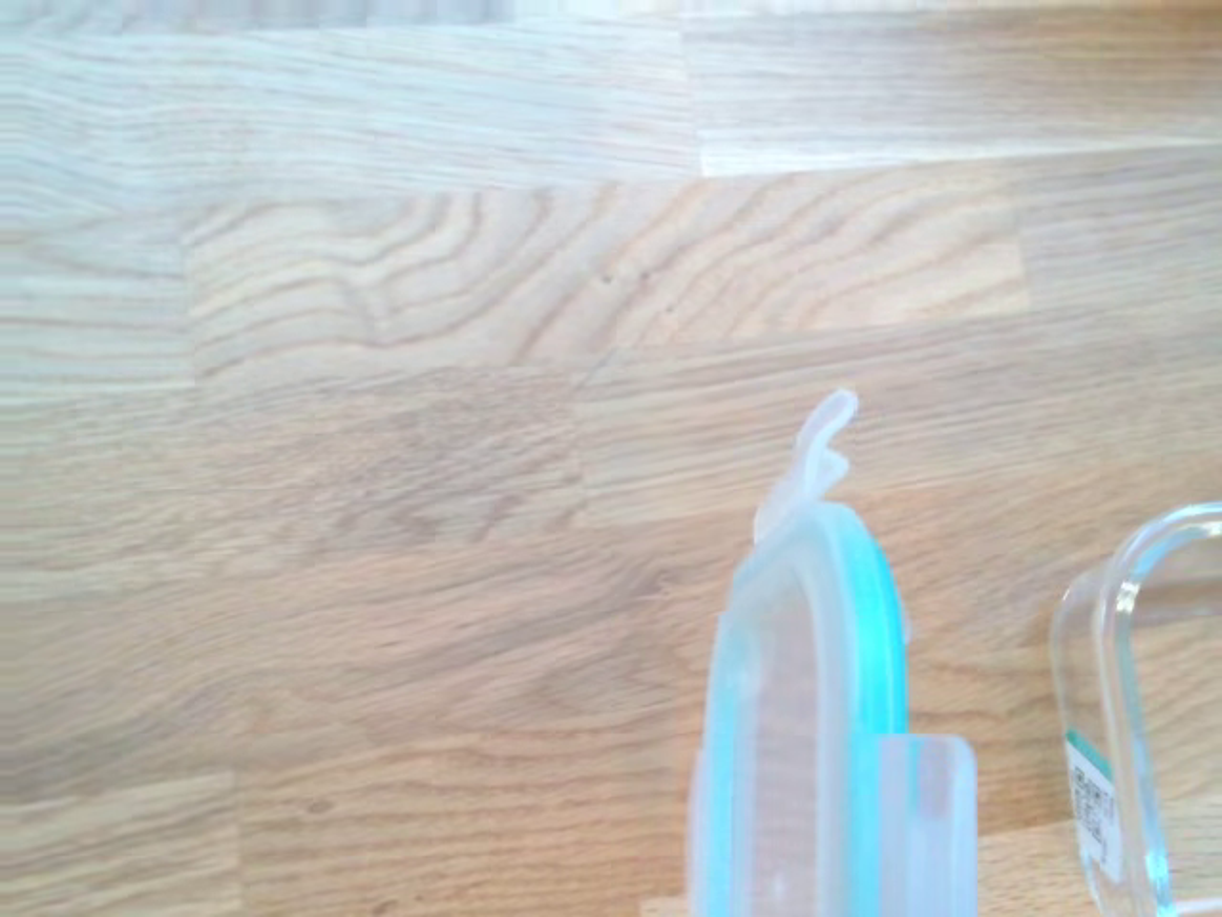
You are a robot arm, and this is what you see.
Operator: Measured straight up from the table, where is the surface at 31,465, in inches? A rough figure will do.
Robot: Its height is 0 in.
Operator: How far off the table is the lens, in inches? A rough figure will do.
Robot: The camera is at 13 in.
